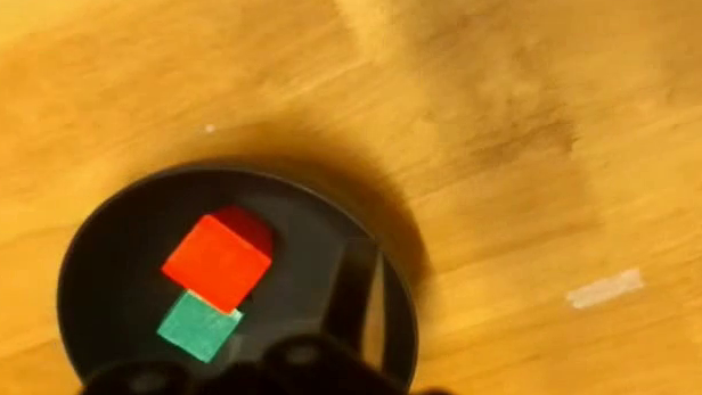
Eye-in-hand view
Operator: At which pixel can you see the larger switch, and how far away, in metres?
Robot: I can't find the larger switch in this picture.
Operator: Point to a green cube.
Robot: <197, 328>
Operator: Distance of the red cube from camera < 0.2 meters? Return a boolean.
Robot: False
Operator: Any idea how far the point at <383, 107> is from the small pale tape strip at <604, 288> (metres)?
Robot: Approx. 0.155 meters.
